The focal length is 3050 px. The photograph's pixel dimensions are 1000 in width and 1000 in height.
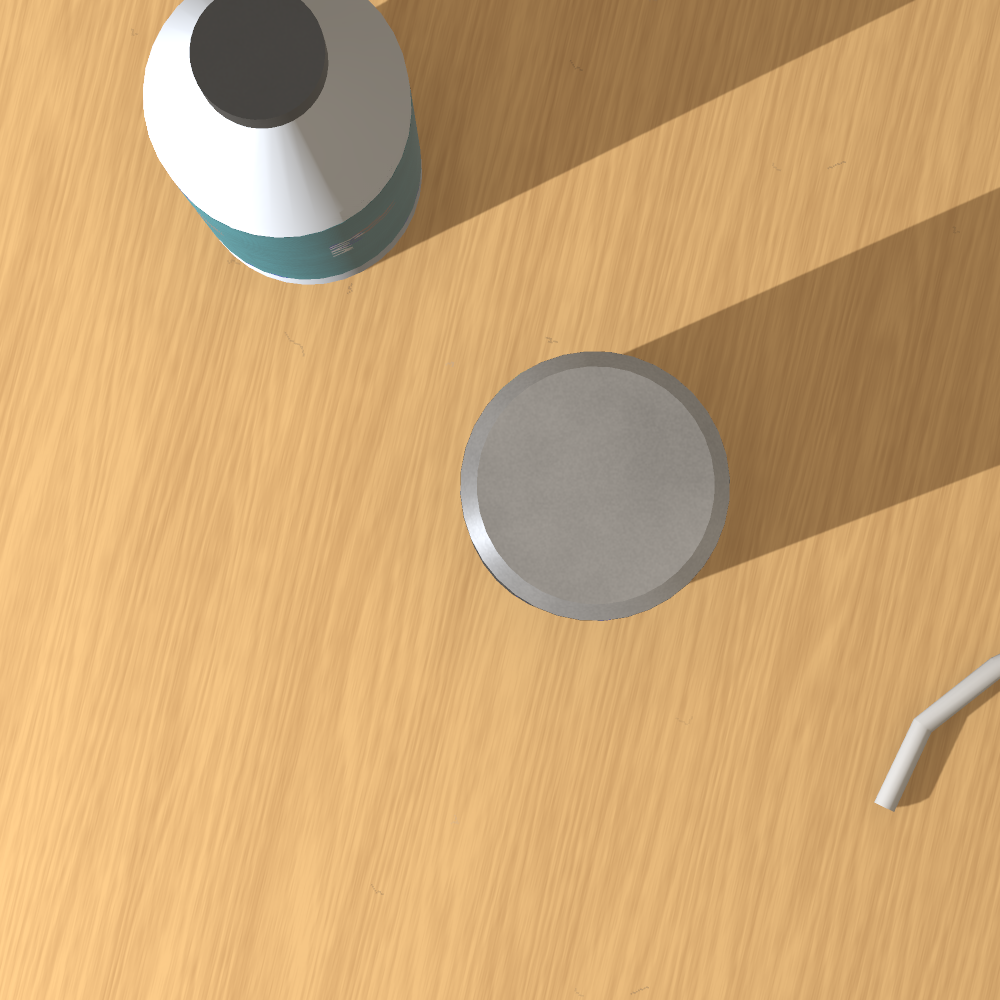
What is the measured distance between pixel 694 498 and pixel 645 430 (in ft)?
0.07

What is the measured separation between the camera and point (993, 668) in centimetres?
85.6

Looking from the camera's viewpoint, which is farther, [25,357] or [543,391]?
[25,357]

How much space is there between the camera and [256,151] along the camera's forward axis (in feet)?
2.30

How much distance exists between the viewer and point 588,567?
74.1cm

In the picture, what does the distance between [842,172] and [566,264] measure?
83 millimetres

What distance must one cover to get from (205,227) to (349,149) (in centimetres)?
15.9

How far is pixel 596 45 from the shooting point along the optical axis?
0.87 m

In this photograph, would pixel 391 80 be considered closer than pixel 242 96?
No

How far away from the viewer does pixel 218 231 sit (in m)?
0.79

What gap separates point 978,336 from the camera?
0.86 meters

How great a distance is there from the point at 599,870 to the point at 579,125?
21.1cm

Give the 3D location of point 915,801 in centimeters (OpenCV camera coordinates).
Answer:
(11.7, 8.5, 86.1)

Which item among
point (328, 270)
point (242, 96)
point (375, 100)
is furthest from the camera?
point (328, 270)

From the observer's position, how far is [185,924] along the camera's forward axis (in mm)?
860

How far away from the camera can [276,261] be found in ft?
2.65

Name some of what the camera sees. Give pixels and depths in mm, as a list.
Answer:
- bottle (288, 131): 696 mm

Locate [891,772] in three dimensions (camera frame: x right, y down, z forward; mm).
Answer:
(110, 77, 857)
